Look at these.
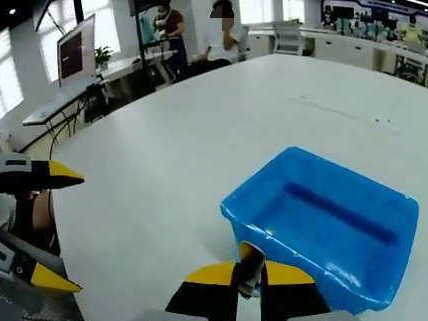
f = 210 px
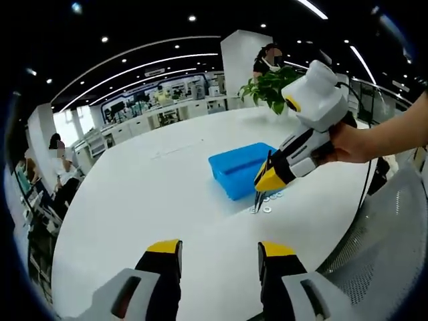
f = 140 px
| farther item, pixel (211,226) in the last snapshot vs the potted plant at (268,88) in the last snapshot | the potted plant at (268,88) in the last snapshot |
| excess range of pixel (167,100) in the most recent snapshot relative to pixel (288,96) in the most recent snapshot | 3771 mm |
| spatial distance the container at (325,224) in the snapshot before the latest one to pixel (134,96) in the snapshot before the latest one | 2580 mm |
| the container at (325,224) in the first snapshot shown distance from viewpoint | 198 mm |
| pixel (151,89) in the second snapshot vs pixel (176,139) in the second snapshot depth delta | 3273 mm |
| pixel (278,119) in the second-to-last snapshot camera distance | 409 mm |
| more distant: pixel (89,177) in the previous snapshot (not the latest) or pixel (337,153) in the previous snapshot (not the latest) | pixel (89,177) in the previous snapshot (not the latest) |
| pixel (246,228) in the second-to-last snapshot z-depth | 169 mm |
